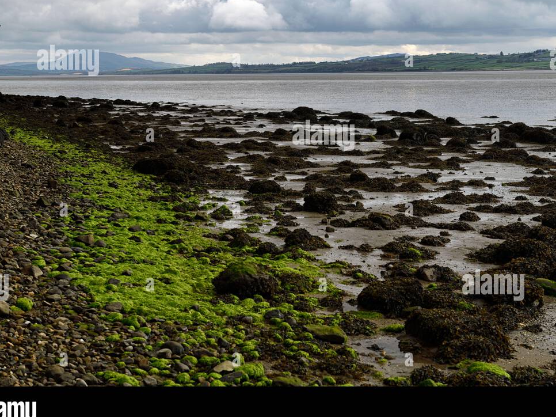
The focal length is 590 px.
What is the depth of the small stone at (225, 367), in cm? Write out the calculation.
Edge pixels: (213, 371), (233, 363)
Physical span ≈ 27.9 cm
Span in the image = √((233 − 213)² + (371 − 363)²) = 22 px
Distance from the camera = focal length × physical span / span in the image = 590 × 27.9 / 22 = 748.2 cm
